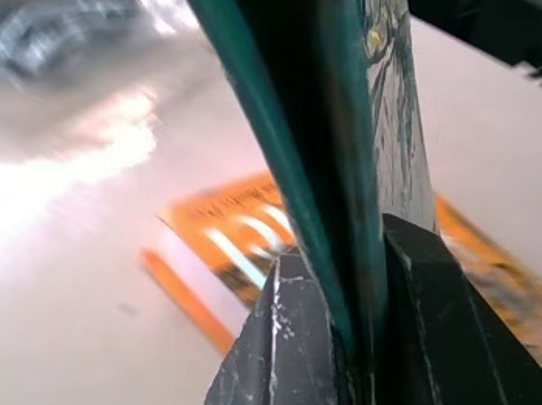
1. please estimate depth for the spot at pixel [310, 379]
0.061 m
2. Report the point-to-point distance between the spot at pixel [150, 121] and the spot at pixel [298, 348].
0.302 m
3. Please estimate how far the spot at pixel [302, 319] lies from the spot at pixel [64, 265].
0.212 m
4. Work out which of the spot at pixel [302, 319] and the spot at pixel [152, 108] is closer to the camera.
the spot at pixel [302, 319]
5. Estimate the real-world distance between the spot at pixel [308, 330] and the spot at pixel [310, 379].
0.006 m
